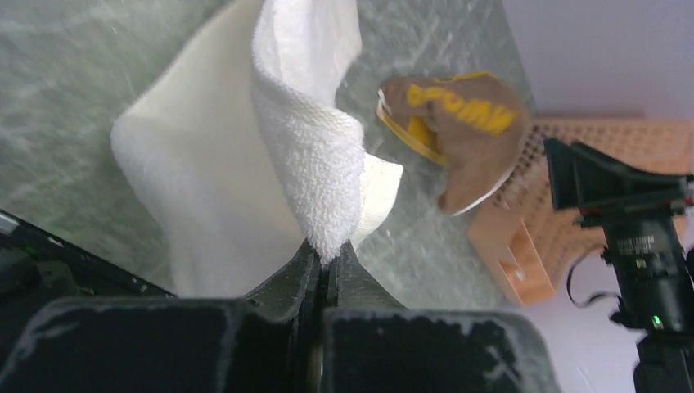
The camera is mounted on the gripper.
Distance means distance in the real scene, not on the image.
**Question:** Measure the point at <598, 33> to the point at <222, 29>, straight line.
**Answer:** It comes to 633 mm.

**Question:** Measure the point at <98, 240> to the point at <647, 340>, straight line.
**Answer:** It comes to 521 mm.

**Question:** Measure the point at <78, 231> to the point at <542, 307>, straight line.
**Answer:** It comes to 940 mm.

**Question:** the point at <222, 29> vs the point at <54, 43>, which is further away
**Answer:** That would be the point at <222, 29>.

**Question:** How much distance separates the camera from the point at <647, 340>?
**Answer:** 332 mm or so.

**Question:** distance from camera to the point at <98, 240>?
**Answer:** I'd say 319 mm.

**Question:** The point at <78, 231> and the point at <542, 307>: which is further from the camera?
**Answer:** I'd go with the point at <542, 307>.

